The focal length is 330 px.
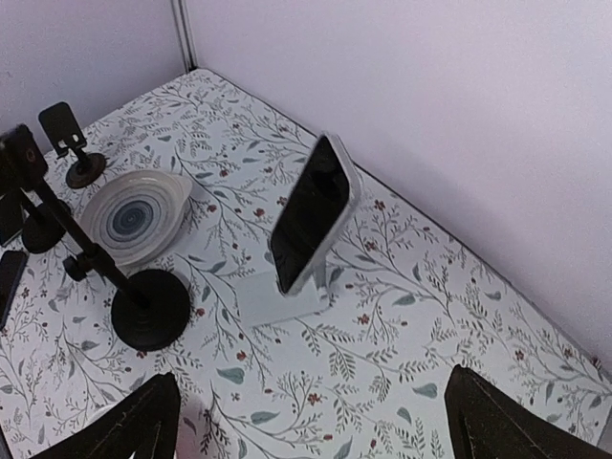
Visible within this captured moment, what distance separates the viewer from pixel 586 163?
0.818 ft

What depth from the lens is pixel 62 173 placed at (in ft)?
1.756

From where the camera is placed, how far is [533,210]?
0.334 metres

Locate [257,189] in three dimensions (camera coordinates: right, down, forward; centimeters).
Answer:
(-7.7, -5.9, 50.1)

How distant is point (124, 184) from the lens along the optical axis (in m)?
0.494

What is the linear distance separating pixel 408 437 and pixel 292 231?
0.261m

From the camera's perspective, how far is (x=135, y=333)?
34.8 centimetres

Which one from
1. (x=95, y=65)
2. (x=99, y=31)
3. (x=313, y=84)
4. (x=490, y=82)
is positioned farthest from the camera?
(x=95, y=65)

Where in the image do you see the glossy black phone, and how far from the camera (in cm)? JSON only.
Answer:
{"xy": [311, 215], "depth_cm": 26.2}

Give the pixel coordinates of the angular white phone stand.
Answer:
(277, 298)

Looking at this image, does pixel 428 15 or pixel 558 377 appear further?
pixel 558 377

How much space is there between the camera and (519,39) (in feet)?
0.778

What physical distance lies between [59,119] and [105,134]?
0.533ft

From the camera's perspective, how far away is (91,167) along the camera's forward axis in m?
0.529

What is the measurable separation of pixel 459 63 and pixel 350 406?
40.2 centimetres

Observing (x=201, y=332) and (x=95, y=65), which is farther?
(x=95, y=65)

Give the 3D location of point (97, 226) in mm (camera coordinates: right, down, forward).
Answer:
(-336, -2, 448)

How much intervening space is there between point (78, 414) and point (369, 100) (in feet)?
1.919

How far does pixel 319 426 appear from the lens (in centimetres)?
30.9
